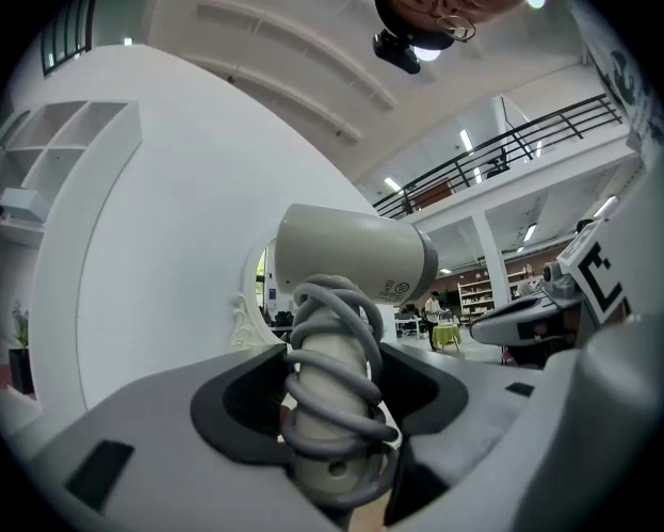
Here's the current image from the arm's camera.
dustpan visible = False.
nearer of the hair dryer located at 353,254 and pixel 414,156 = hair dryer located at 353,254
